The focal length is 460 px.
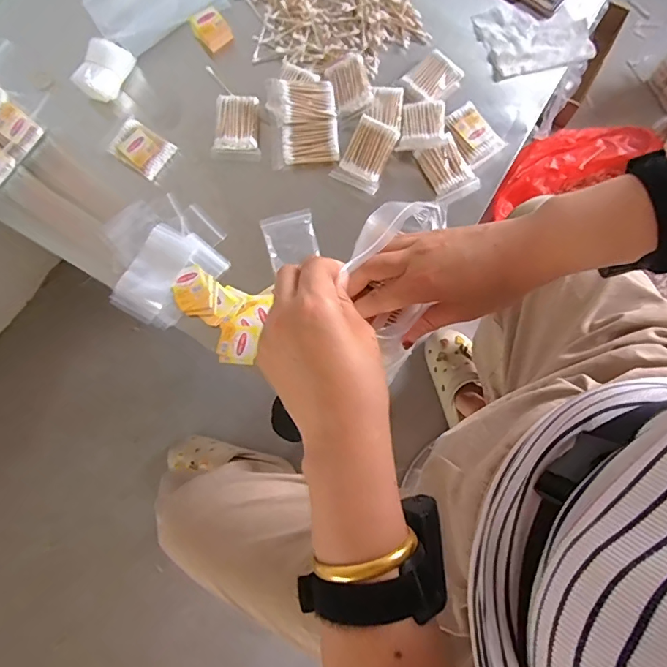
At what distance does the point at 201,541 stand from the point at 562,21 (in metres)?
0.837

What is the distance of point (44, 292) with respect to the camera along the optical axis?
3.333 ft

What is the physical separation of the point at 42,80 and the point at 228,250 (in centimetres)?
38.1

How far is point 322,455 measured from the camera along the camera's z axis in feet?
0.901

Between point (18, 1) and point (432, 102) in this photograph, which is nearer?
point (432, 102)

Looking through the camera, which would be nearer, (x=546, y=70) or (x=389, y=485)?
(x=389, y=485)

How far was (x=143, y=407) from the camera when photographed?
1048 millimetres

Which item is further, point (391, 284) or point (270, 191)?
point (270, 191)

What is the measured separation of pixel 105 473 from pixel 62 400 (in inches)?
7.33

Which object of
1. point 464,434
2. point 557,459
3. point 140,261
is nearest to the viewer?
point 557,459

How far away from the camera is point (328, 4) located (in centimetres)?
66.1

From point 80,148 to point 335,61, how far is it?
1.264ft

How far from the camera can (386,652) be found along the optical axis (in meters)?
0.242

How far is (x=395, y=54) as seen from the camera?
657 millimetres

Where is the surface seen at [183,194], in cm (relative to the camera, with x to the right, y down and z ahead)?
(-20.5, -19.1, 62.5)

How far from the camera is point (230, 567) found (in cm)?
44.2

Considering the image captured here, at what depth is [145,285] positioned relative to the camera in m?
0.574

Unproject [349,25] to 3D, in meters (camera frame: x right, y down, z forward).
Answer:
(0.022, -0.440, 0.653)

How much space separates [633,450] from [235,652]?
3.094 ft

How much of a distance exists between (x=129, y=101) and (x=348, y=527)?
65.8 cm

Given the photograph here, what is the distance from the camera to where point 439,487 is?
0.447 m

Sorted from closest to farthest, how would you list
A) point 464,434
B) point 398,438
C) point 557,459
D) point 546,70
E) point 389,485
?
point 389,485 → point 557,459 → point 464,434 → point 546,70 → point 398,438

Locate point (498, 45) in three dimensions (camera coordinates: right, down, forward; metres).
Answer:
(0.236, -0.411, 0.653)
